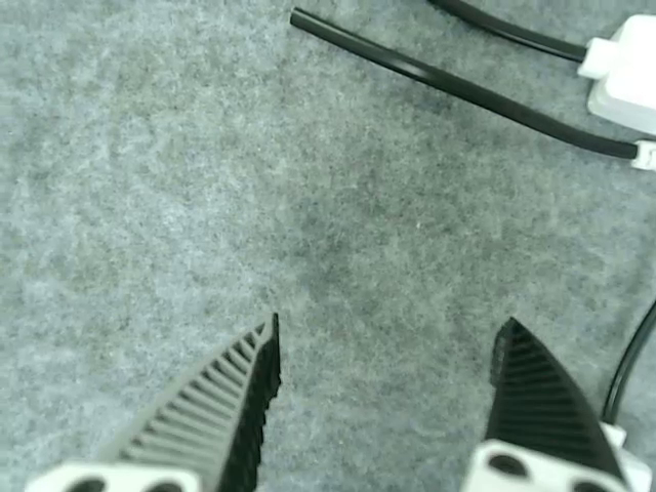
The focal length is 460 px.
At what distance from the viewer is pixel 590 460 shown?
0.07 meters

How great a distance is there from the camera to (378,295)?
0.520ft

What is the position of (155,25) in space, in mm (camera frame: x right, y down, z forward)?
(-53, -69, 145)

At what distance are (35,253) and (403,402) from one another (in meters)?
0.13

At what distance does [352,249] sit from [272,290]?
0.03m

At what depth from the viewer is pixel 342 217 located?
0.15 metres

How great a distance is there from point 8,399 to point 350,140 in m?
0.14

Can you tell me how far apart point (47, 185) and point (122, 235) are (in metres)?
0.03

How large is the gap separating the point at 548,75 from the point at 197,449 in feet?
0.51

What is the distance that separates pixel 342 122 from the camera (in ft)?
0.50

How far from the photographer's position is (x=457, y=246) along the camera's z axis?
0.16 m

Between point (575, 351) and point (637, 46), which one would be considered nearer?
point (637, 46)

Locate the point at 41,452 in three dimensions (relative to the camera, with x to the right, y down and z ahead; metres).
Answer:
(-0.094, 0.068, 0.152)

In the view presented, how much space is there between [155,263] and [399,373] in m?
0.09

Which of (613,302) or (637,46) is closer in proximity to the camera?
(637,46)

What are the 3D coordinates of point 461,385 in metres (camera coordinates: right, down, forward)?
(0.048, 0.049, 0.164)

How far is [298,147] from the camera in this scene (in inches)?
5.98

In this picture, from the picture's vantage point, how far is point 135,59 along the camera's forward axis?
145 mm

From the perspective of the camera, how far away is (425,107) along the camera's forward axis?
155 millimetres

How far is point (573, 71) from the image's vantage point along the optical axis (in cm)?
15.9
